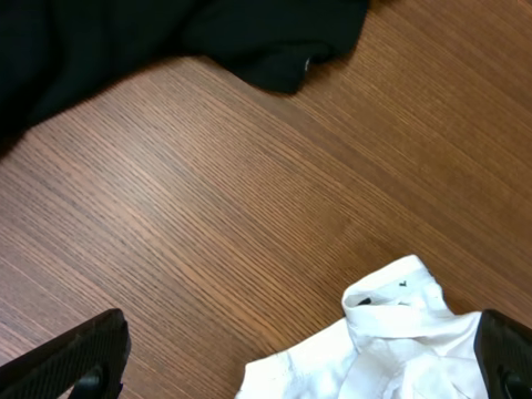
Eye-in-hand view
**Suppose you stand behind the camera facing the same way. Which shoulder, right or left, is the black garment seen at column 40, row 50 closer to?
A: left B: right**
A: left

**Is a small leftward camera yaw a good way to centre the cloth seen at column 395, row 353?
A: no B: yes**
A: no

